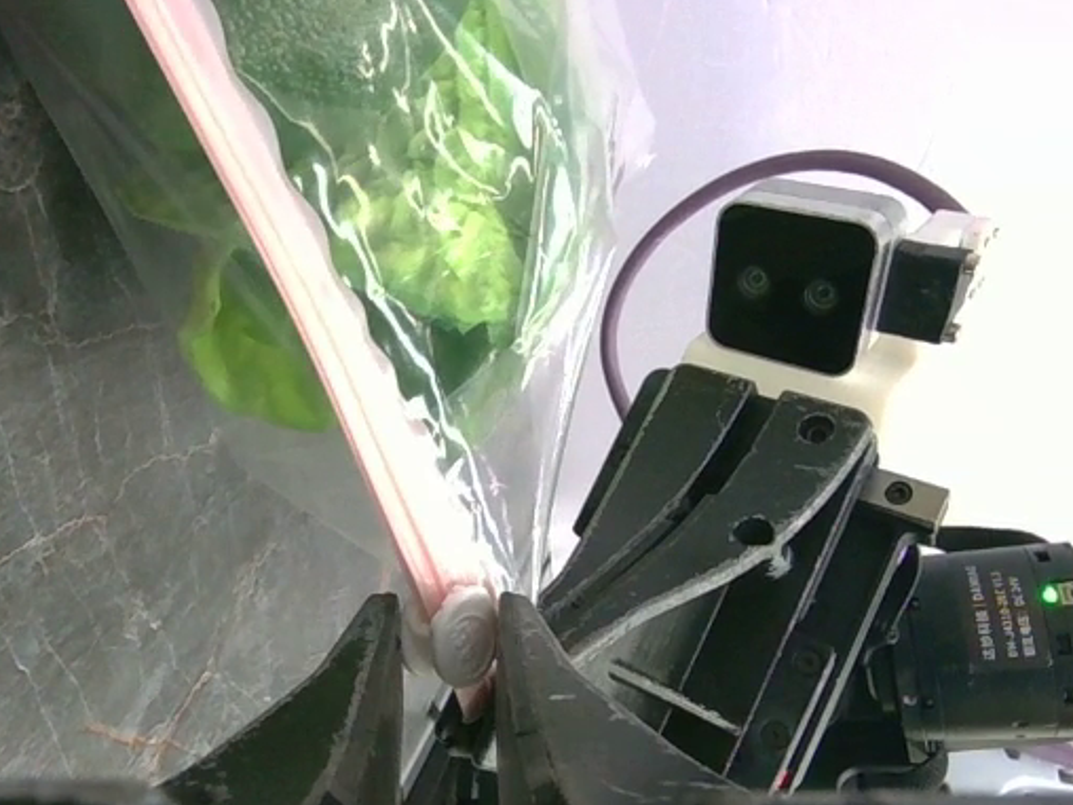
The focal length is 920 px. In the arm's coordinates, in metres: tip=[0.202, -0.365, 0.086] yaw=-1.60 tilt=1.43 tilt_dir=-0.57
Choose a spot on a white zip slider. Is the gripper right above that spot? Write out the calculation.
White zip slider: pixel (465, 626)
Going straight down, the gripper lands at: (42, 621)
Gap right in the picture ≈ -0.011 m (as if seen from straight overhead; perspective puts the point's pixel right of the landing spot)
Gap up in the picture ≈ -0.001 m
Picture right, in the arm's axes = (cos(yaw), sin(yaw)) = (cos(-1.60), sin(-1.60)) = (-0.029, -1.000)
Picture up, in the arm's axes = (-sin(yaw), cos(yaw)) = (1.000, -0.029)
Move = gap right × picture right + gap up × picture up = -0.011 × (-0.029, -1.000) + (-0.001) × (1.000, -0.029) = (-0.001, 0.011) m
Goal = tip + move = (0.202, -0.365) + (-0.001, 0.011) = (0.201, -0.354) m
Length of the move = √((-0.001)² + 0.011²) = 0.011 m
Lined up (within 0.02 m)? 0.011 < 0.02, so yes
